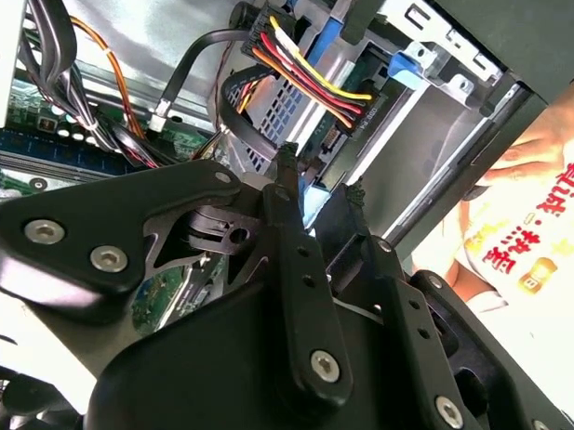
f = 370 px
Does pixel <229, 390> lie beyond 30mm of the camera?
yep

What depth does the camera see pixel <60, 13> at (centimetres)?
Roughly 13.2cm from the viewpoint.

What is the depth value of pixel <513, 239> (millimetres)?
It's 635mm away.

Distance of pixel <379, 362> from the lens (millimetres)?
About 80mm from the camera.

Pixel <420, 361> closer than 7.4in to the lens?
yep

